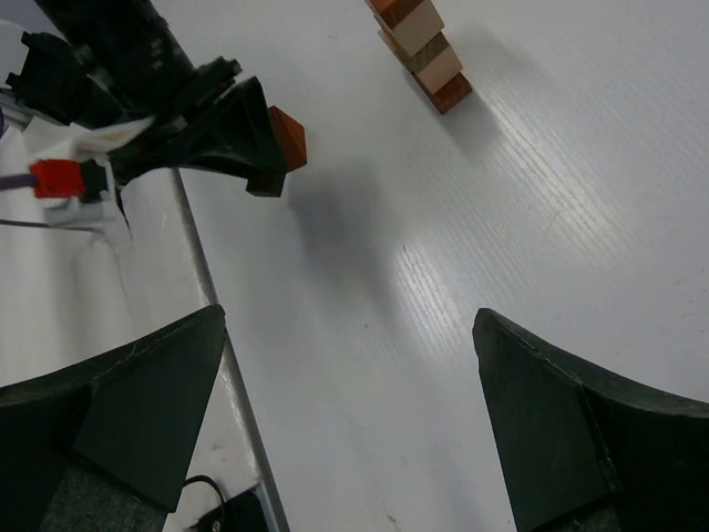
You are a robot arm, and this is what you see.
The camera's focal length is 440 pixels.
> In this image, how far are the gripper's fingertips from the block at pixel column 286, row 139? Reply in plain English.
The separation between the fingertips and the block at pixel column 286, row 139 measures 29.4cm.
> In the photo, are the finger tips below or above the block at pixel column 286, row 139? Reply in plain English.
In the photo, the finger tips are below the block at pixel column 286, row 139.
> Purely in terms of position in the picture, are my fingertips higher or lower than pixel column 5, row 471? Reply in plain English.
The fingertips are higher in the picture.
